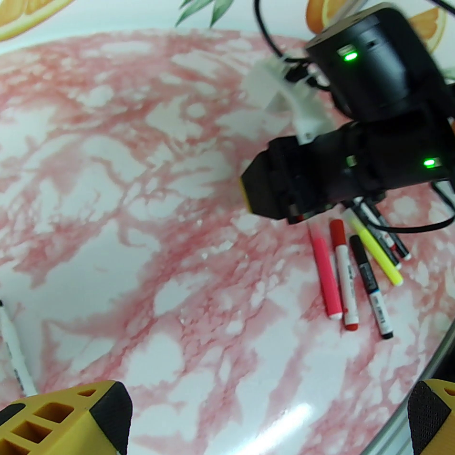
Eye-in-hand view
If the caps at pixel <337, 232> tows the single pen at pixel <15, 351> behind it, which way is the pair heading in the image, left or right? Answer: right
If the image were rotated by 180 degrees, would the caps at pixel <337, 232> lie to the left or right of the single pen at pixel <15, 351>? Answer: left
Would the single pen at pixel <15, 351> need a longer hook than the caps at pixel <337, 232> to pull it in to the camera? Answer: no
